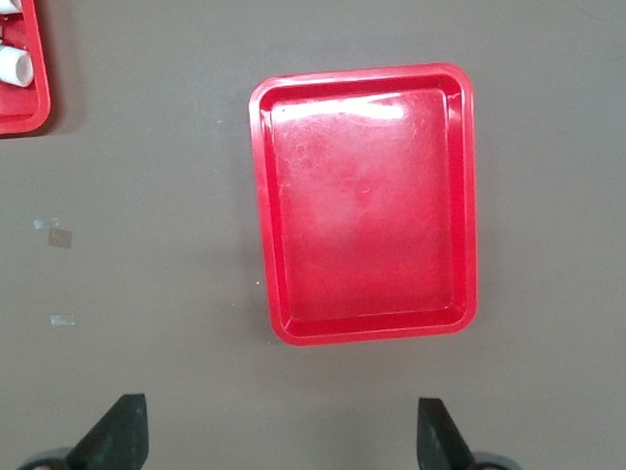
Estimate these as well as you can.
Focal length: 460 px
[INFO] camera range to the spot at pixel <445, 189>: 23 inches.
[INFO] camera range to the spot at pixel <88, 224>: 23 inches.
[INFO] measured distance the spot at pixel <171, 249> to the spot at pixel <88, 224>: 4 inches.
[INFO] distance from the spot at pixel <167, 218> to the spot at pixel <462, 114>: 15 inches.
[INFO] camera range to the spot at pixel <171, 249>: 24 inches.
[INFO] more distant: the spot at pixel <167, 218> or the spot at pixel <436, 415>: The spot at pixel <167, 218>.
